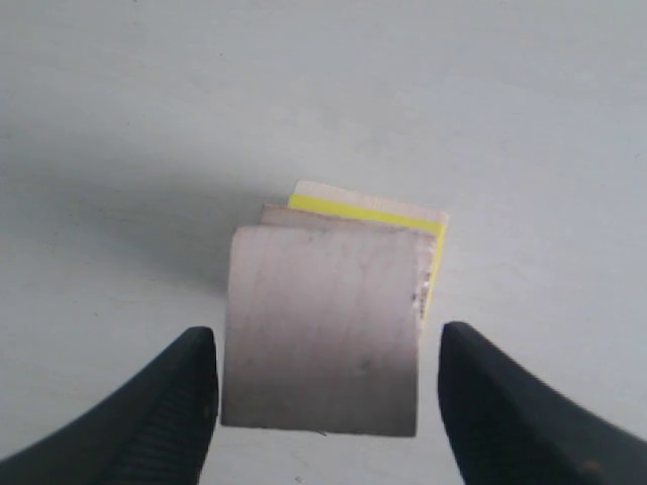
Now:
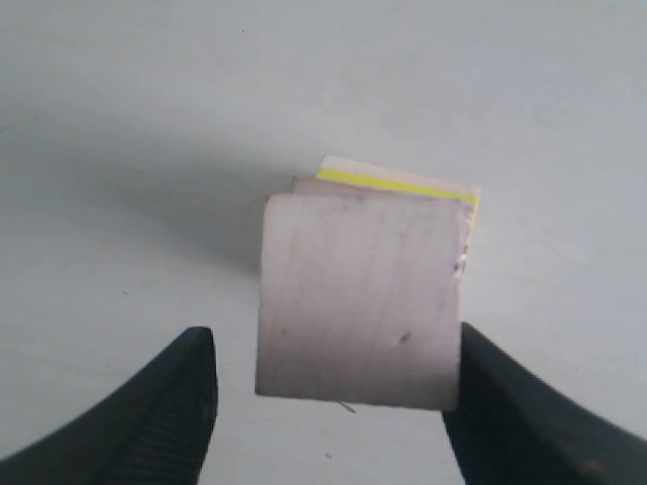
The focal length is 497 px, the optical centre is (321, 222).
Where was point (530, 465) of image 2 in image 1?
on the gripper
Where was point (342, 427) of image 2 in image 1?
[312, 450]
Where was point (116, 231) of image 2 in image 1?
[87, 251]
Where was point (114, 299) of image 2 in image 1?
[83, 320]
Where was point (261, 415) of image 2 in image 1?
[231, 439]
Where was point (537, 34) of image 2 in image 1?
[502, 67]
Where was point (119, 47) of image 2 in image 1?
[95, 68]
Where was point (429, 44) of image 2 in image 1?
[400, 74]
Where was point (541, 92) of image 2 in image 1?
[506, 122]
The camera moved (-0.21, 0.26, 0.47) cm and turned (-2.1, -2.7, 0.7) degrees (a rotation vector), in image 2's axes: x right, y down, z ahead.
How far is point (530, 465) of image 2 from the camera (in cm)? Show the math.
Same point in image 1: it moves with the camera, so can't triangulate
Depth ≈ 7.4 cm
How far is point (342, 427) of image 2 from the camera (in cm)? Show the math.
Same point in image 1: (312, 450)
Lens distortion: small
With the camera's turn undone = (312, 450) rotated by (2.1, 2.7, -0.7) degrees = (338, 428)
Shift in x = 338 − 342 = -4 px, too small to triangulate
Depth ≈ 32.1 cm
